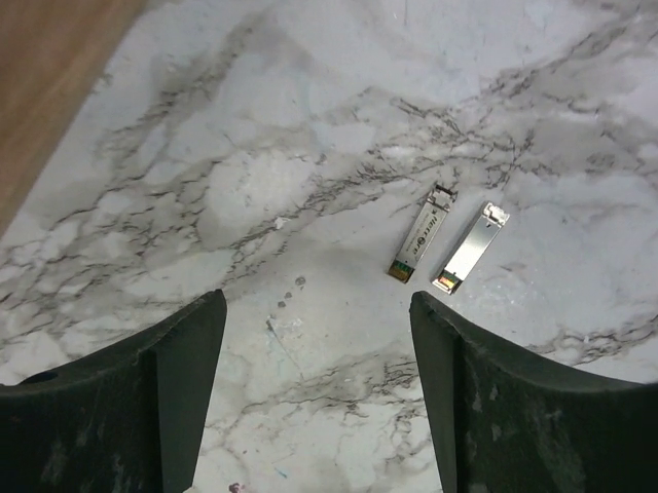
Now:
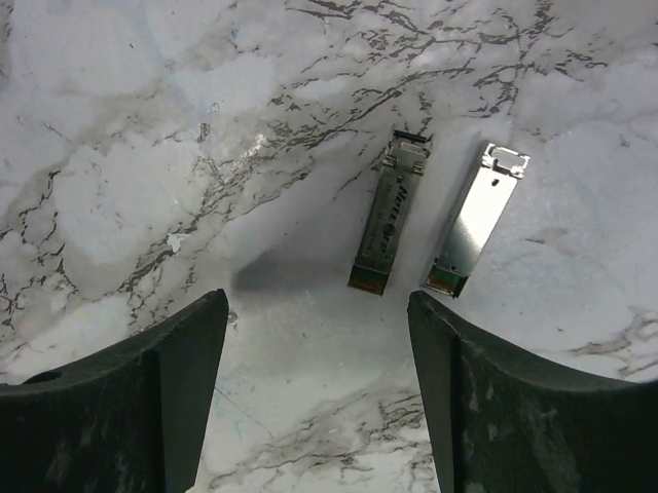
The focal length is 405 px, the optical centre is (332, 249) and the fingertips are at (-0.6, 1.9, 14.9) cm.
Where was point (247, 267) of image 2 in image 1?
[323, 248]
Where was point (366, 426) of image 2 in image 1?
[371, 380]
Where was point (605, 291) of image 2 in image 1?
[543, 310]
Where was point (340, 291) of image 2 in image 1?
[380, 276]
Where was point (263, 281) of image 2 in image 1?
[330, 260]
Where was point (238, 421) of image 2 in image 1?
[280, 360]
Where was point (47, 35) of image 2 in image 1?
[245, 84]
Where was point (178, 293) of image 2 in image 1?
[270, 257]
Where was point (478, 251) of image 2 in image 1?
[471, 266]
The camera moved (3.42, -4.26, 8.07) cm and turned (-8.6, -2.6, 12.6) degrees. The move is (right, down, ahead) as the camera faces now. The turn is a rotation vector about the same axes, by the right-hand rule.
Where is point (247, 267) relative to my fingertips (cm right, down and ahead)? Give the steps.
Match in image 1: (323, 248)
Lens distortion: small
Corrected for the turn = (323, 248) rotated by (8.6, 2.6, -12.6) degrees = (335, 187)
Parallax in x = 335 - 247 = 88 px
Pixels from centre = 335 - 332 = 3 px
Depth = (focal length * move right - pixels from centre * move ahead) / parallax = (405 * 3.42 - 3 * 8.07) / 88 = (1385.1 - 24.21) / 88 = 1360.89 / 88 = 15.5 cm
Right of the camera = (x - centre x) * depth / focal length = (247 - 332) * 15.5 / 405 = -3.3 cm
Down from the camera = (y - centre y) * depth / focal length = (267 - 249) * 15.5 / 405 = 0.7 cm
From the fingertips = (right, down, depth) - fingertips = (-3.3, 0.7, 15.5) - (-0.6, 1.9, 14.9) = (-2.7, -1.2, 0.6) cm
Between the fingers? maybe
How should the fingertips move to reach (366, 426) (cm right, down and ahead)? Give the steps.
Match in image 1: (371, 380)
Lens distortion: small
Corrected for the turn = (371, 380) rotated by (8.6, 2.6, -12.6) degrees = (408, 303)
Parallax in y = 303 - 426 = -123 px
Pixels from centre = 303 - 249 = 54 px
Depth = (focal length * move down - pixels from centre * move ahead) / parallax = (405 * (-4.26) - 54 * 8.07) / (-123) = (-1725.3 - 435.78) / (-123) = -2161.08 / (-123) = 17.6 cm
Right of the camera = (x - centre x) * depth / focal length = (366 - 332) * 17.6 / 405 = 1.5 cm
Down from the camera = (y - centre y) * depth / focal length = (426 - 249) * 17.6 / 405 = 7.7 cm
From the fingertips = (right, down, depth) - fingertips = (1.5, 7.7, 17.6) - (-0.6, 1.9, 14.9) = (2.1, 5.8, 2.7) cm
Between the fingers? no
